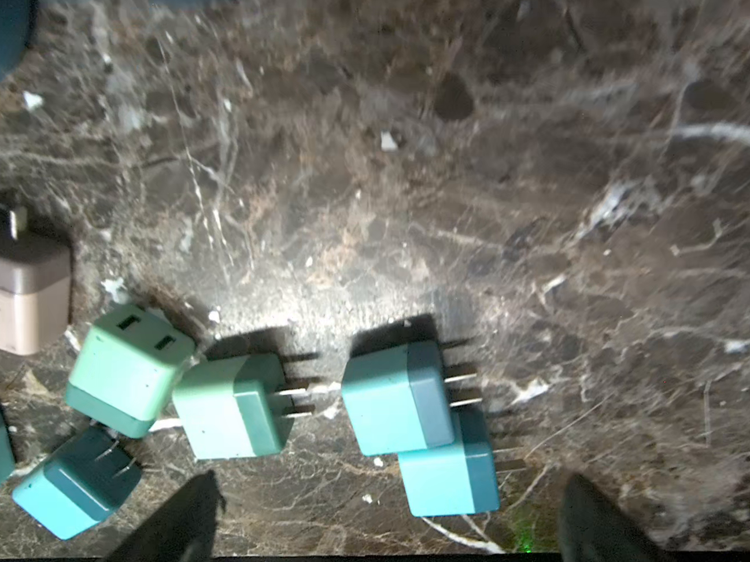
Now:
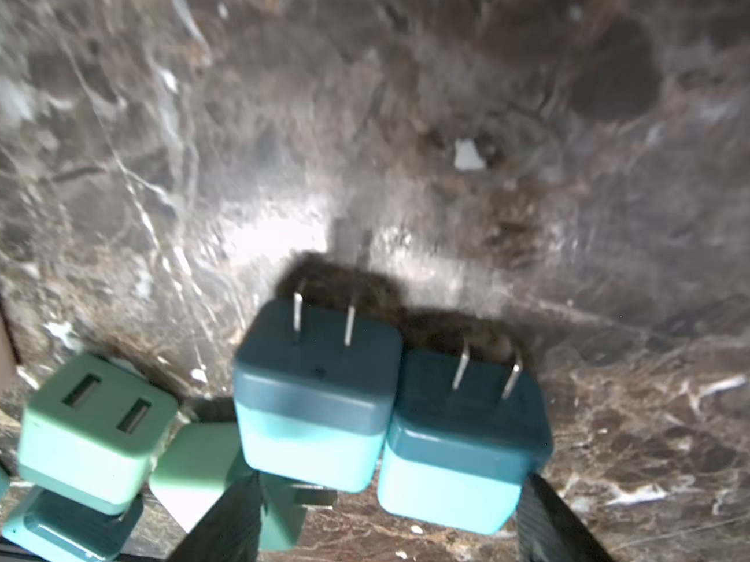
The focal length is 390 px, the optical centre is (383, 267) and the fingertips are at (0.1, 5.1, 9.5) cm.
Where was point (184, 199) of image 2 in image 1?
[225, 175]
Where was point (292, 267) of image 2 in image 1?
[289, 218]
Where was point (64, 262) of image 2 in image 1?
[132, 226]
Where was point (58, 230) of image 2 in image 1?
[135, 202]
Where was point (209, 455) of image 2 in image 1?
[220, 370]
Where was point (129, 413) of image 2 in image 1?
[161, 341]
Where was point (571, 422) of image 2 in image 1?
[473, 327]
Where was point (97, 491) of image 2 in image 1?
[127, 407]
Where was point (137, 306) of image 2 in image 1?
[178, 258]
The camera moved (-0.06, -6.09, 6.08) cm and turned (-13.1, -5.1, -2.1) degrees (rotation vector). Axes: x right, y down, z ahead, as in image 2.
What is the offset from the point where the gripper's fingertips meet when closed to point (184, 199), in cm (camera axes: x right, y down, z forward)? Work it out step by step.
Match in image 1: (225, 175)
Lens distortion: small
With the camera's turn undone = (225, 175) rotated by (13.1, 5.1, 2.1) degrees = (258, 73)
Shift in y = 73 - 199 = -126 px
Pixels from centre = 73 - 267 = -194 px
Depth = (focal length * move down - pixels from centre * move ahead) / shift = (390 * (-6.09) - (-194) * 6.08) / (-126) = (-2375.1 - (-1179.52)) / (-126) = -1195.58 / (-126) = 9.5 cm
Right of the camera: about -4.9 cm
Down from the camera: about -1.5 cm
From the fingertips = (right, down, depth) - fingertips = (-4.9, -1.5, 9.5) - (0.1, 5.1, 9.5) = (-5.0, -6.6, 0.0) cm
Between the fingers? no
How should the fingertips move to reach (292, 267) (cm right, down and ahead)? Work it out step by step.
Match in image 1: (289, 218)
Lens distortion: small
With the camera's turn undone = (289, 218) rotated by (13.1, 5.1, 2.1) degrees = (324, 122)
Shift in y = 122 - 267 = -145 px
Pixels from centre = 122 - 267 = -145 px
Depth = (focal length * move down - pixels from centre * move ahead) / shift = (390 * (-6.09) - (-145) * 6.08) / (-145) = (-2375.1 - (-881.6)) / (-145) = -1493.5 / (-145) = 10.3 cm
Right of the camera = (x - centre x) * depth / focal length = (292 - 383) * 10.3 / 390 = -2.4 cm
Down from the camera = (y - centre y) * depth / focal length = (267 - 267) * 10.3 / 390 = 0.0 cm
From the fingertips = (right, down, depth) - fingertips = (-2.4, 0.0, 10.3) - (0.1, 5.1, 9.5) = (-2.5, -5.1, 0.8) cm
Between the fingers? no
